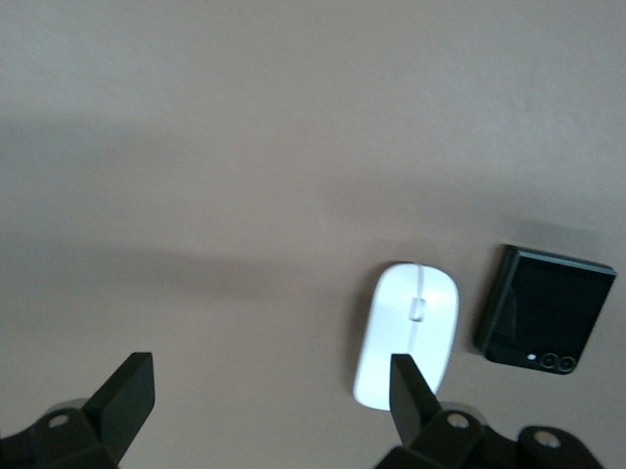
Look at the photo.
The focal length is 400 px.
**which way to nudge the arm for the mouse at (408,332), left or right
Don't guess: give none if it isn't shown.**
right

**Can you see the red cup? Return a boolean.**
false

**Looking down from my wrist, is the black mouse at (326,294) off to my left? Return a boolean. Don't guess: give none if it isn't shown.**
none

